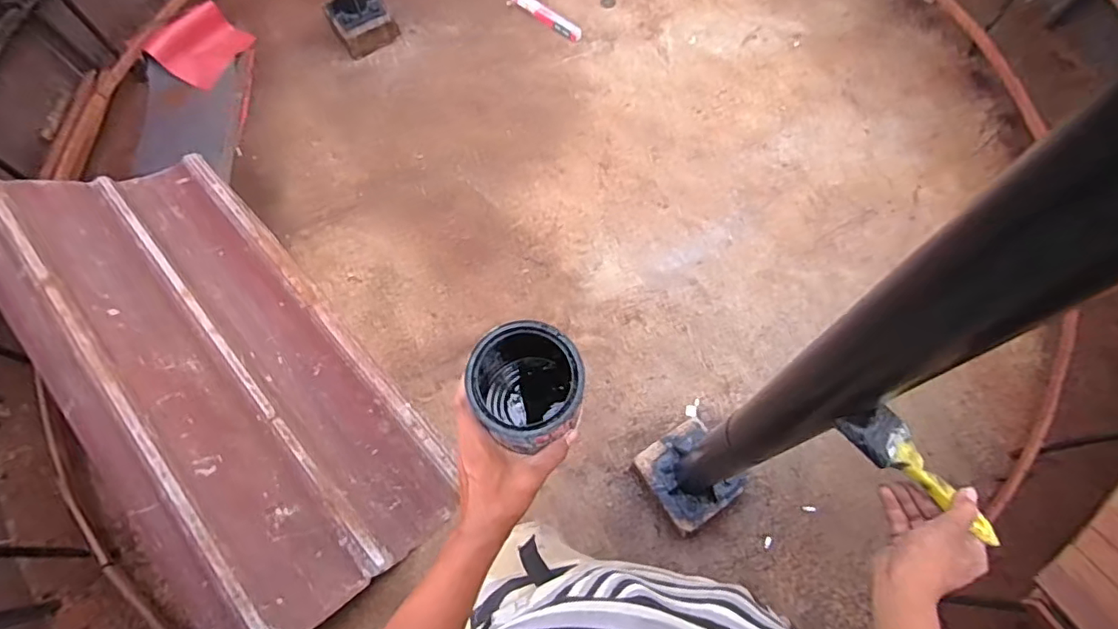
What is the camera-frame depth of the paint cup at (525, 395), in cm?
57.4
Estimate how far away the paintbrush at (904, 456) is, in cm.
59.5
